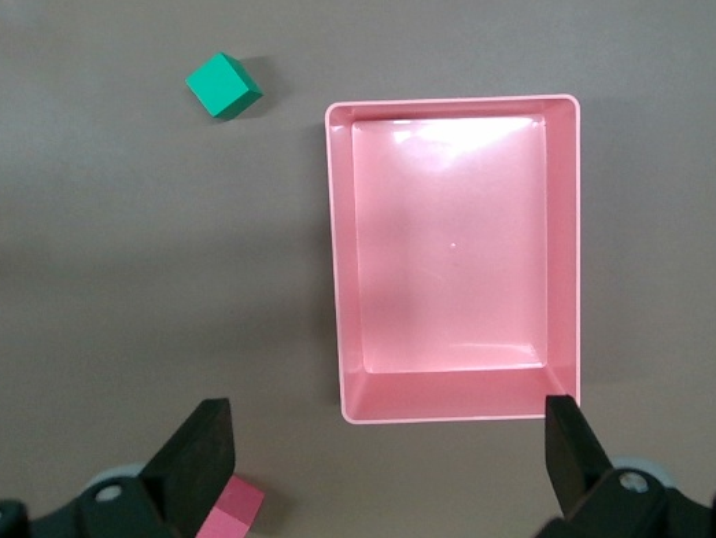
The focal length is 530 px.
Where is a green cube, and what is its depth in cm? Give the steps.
Location: (221, 84)
Edge pixels: (206, 64), (242, 110)
Span in the image = √((242 - 206)² + (110 - 64)²) = 58 px
Real span ≈ 6.0 cm
Depth = focal length × real span / span in the image = 530 × 6.0 / 58 = 54.8 cm
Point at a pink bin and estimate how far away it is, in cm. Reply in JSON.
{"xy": [456, 191], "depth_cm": 60.5}
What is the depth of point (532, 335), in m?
0.62
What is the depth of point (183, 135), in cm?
60.2
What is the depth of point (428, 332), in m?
0.62
